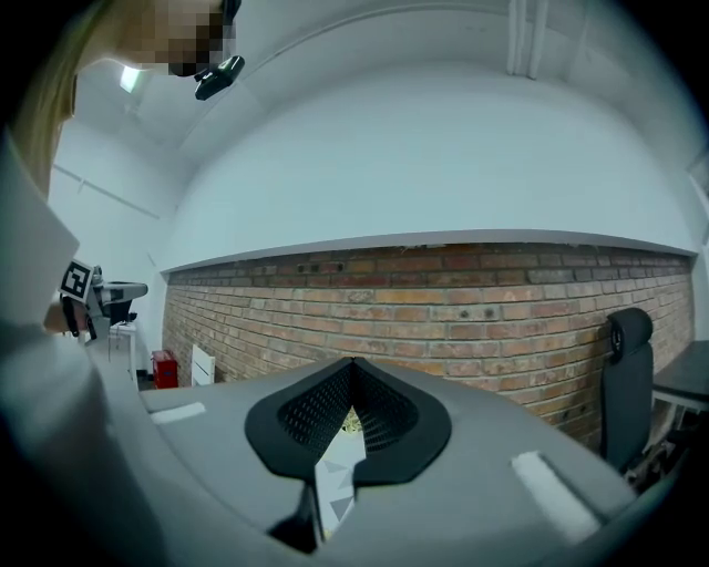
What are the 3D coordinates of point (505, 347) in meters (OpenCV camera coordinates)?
(0.477, 0.224, 0.402)

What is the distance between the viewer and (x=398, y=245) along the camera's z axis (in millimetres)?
544

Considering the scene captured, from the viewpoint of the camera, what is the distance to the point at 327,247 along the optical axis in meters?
0.591

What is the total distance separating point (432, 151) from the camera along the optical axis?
48.3 cm

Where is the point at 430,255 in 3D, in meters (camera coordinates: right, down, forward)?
(0.260, -0.078, 0.554)

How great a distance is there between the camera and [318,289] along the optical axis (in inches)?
26.35

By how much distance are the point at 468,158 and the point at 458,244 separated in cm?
30.6

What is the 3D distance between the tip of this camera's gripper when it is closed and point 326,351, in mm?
552

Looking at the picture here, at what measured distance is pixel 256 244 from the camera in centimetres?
65.7

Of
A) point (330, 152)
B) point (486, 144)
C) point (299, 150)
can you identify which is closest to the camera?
point (486, 144)

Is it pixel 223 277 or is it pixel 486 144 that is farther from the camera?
pixel 223 277

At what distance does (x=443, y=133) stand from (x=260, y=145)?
3.961ft

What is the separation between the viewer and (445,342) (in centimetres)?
47.4

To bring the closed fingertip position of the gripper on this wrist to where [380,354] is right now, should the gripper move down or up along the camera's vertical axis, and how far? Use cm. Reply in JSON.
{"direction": "down", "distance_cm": 21.1}

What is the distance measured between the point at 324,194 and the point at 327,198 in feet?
0.105

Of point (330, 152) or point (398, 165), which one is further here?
point (330, 152)

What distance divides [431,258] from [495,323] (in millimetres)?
307

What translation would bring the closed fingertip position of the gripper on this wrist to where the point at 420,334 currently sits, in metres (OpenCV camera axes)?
(0.215, 0.135, 0.400)

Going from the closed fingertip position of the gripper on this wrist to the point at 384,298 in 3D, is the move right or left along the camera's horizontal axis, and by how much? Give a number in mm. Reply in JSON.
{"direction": "right", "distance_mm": 107}

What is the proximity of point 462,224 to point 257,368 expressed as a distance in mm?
1018

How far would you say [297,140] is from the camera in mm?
770

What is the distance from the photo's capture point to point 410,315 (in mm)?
532

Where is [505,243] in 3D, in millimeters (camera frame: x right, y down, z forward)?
(528, -121, 466)

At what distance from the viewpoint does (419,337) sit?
1.659 ft

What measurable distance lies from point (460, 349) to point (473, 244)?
359 mm

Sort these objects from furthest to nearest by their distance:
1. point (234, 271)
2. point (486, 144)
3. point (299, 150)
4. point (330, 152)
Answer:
point (234, 271)
point (299, 150)
point (330, 152)
point (486, 144)

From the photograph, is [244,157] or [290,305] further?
[244,157]
